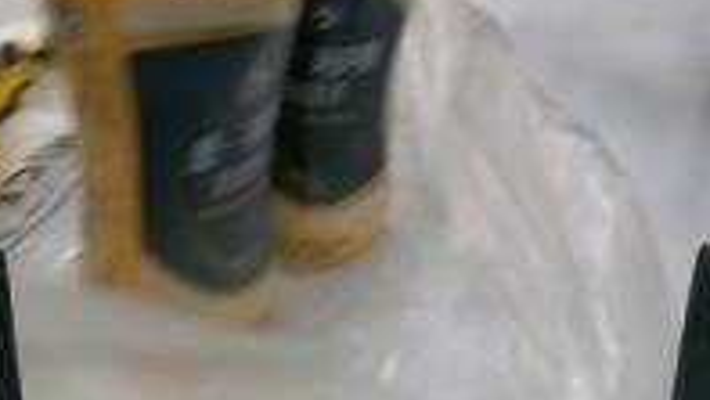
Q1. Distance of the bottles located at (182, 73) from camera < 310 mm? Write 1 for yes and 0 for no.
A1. 1

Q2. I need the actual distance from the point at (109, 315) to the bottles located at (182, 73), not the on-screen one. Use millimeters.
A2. 83 mm

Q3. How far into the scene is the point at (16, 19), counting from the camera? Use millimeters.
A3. 388 mm

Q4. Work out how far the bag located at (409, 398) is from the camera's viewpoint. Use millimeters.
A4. 243 mm

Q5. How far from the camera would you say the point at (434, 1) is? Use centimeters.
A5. 46.4 cm

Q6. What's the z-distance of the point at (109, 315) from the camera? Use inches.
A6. 8.5 in

